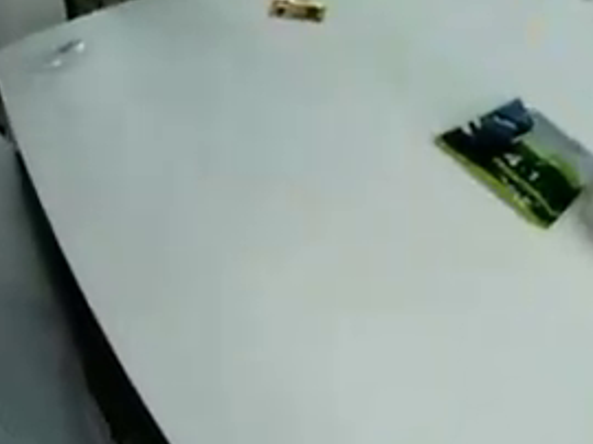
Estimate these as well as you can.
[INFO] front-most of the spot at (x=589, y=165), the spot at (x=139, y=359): the spot at (x=139, y=359)
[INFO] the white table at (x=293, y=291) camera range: 25 centimetres
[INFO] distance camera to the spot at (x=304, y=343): 23 centimetres
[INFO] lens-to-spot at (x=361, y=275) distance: 26 centimetres
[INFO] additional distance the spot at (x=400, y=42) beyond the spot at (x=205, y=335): 25 centimetres
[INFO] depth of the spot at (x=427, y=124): 37 centimetres
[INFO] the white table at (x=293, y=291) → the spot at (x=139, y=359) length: 9 centimetres
